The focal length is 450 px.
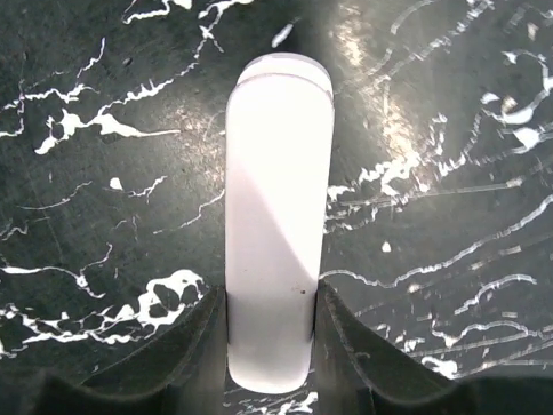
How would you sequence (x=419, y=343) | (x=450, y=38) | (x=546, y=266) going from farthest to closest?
(x=419, y=343), (x=546, y=266), (x=450, y=38)

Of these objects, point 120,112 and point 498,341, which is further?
point 498,341

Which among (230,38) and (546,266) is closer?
(230,38)

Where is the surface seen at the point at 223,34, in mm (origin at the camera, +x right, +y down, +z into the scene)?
(-20, -66, 175)

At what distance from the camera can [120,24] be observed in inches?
6.90

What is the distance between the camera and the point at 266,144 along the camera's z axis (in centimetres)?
11.8

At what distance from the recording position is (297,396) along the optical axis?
0.246m

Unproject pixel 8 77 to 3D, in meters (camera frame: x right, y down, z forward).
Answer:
(-0.109, -0.053, 0.184)

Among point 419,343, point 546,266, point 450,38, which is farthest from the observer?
point 419,343

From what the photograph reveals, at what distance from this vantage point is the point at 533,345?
226 millimetres

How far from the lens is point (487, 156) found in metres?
0.189

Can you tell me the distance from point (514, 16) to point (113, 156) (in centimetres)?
16.8

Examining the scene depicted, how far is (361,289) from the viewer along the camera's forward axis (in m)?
0.217

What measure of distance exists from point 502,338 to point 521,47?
141 millimetres

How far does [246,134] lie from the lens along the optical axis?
118 millimetres

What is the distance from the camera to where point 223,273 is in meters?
0.217

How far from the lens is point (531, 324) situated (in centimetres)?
22.1

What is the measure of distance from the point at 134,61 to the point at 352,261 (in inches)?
5.04

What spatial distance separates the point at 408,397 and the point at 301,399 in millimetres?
227

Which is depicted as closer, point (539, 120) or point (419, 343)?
point (539, 120)

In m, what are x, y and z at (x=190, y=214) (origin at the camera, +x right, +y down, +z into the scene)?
(-0.039, 0.003, 0.205)

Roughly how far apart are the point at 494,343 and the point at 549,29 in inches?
5.85

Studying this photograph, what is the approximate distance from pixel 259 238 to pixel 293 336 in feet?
0.118
